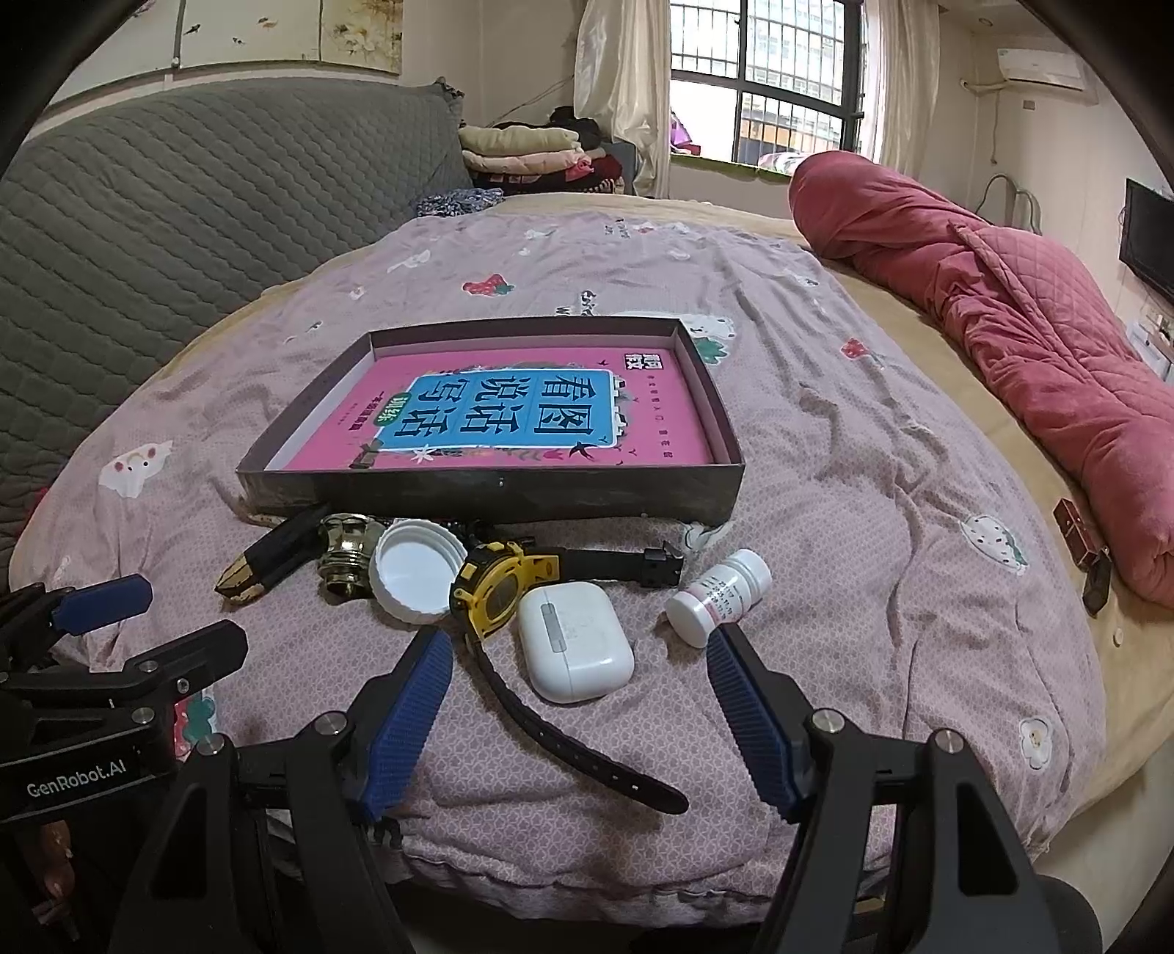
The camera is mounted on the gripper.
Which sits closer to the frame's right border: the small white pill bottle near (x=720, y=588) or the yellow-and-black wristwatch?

the small white pill bottle

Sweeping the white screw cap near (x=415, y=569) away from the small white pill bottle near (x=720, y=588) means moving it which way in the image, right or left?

left

